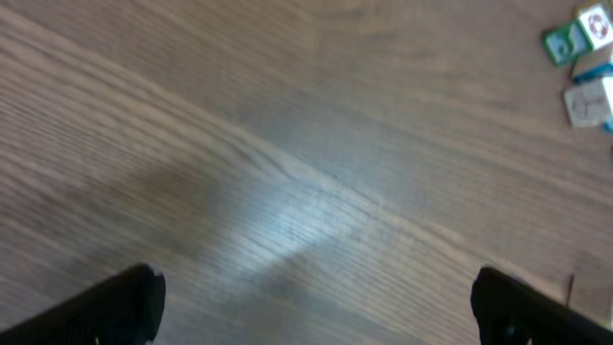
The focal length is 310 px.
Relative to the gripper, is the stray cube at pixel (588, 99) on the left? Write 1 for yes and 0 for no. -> 0
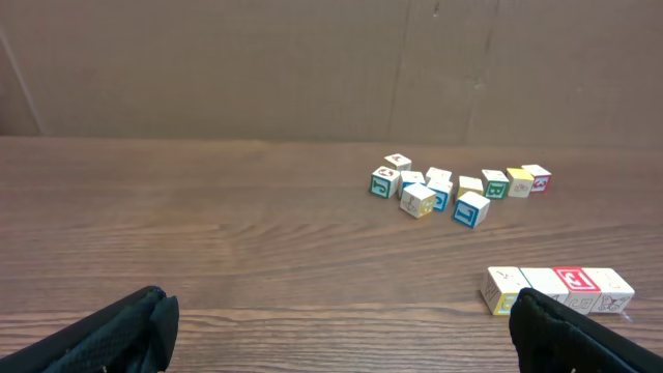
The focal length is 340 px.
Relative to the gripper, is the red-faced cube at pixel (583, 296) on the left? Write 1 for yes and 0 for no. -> 0
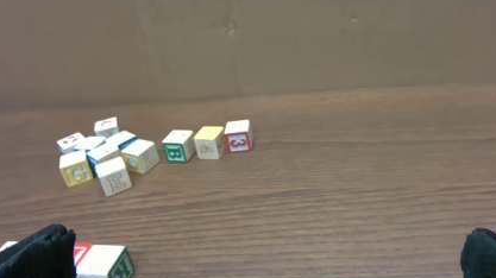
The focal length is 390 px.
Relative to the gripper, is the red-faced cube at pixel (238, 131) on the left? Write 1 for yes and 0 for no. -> 1
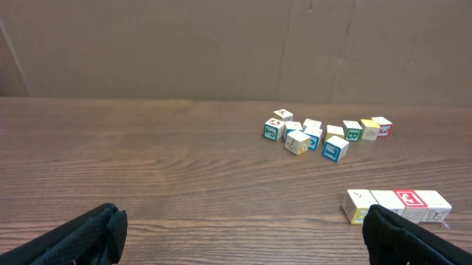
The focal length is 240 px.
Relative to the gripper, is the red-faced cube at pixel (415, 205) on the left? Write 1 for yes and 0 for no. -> 0
